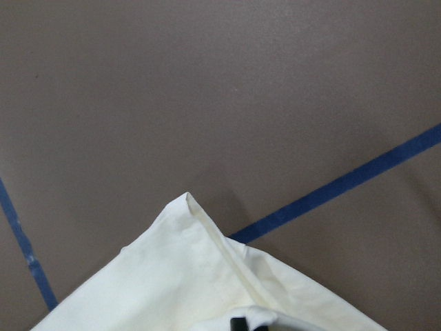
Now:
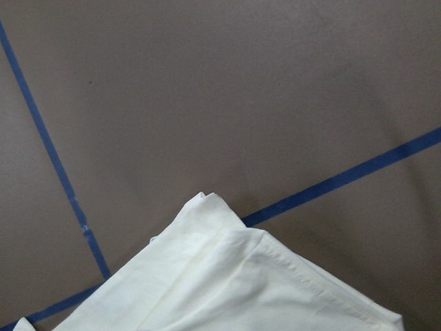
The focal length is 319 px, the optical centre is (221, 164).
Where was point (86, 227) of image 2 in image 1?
[32, 258]
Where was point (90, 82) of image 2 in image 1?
[37, 76]
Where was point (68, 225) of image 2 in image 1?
[9, 257]
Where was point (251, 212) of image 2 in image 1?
[241, 226]
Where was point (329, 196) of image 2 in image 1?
[339, 200]
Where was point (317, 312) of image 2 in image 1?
out of view
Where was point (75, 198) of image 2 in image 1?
[17, 221]
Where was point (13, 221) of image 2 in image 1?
out of view
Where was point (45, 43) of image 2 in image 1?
out of view
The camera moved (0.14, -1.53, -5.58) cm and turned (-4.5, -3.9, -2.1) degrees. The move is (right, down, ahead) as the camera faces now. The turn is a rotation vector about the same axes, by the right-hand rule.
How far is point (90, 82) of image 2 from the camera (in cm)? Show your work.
Same point in image 1: (37, 76)
Lens distortion: small
Without the rotation = (37, 76) rotated by (4.5, 3.9, 2.1) degrees = (64, 46)
Disparity in y = 46 - 82 = -36 px
Pixels from centre = 46 - 164 = -118 px
Depth = (focal length * move down - pixels from centre * move ahead) / disparity = (319 * (-1.53) - (-118) * (-5.58)) / (-36) = (-488.07 - 658.44) / (-36) = -1146.51 / (-36) = 31.8 cm
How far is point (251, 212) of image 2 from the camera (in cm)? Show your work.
Same point in image 1: (241, 226)
Lens distortion: small
Without the rotation = (241, 226) rotated by (4.5, 3.9, 2.1) degrees = (261, 202)
Disparity in x = 261 - 251 = 10 px
Pixels from centre = 261 - 221 = 40 px
Depth = (focal length * move right - pixels from centre * move ahead) / disparity = (319 * 0.14 - 40 * (-5.58)) / 10 = (44.66 - (-223.2)) / 10 = 267.86 / 10 = 26.8 cm
